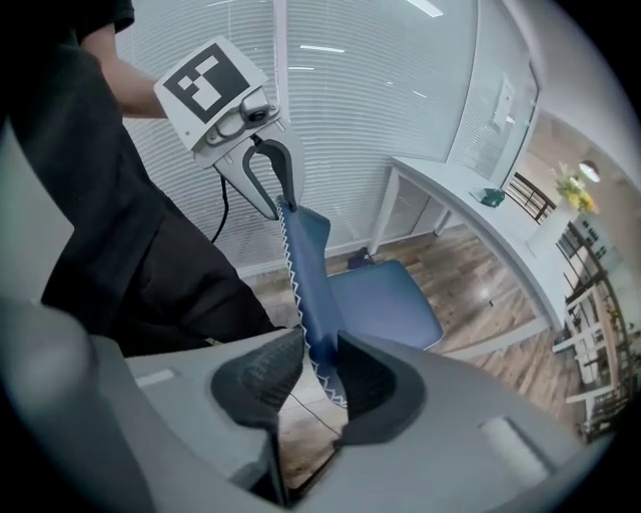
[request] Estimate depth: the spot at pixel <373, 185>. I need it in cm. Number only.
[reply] 85.9
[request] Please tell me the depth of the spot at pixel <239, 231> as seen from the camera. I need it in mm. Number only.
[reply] 826
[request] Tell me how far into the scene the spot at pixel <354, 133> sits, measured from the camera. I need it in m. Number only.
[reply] 0.595
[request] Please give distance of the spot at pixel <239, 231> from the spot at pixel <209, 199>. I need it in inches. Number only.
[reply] 10.0
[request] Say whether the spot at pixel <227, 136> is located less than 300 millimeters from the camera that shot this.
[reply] Yes.
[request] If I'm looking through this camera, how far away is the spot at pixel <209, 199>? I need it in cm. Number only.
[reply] 62.2
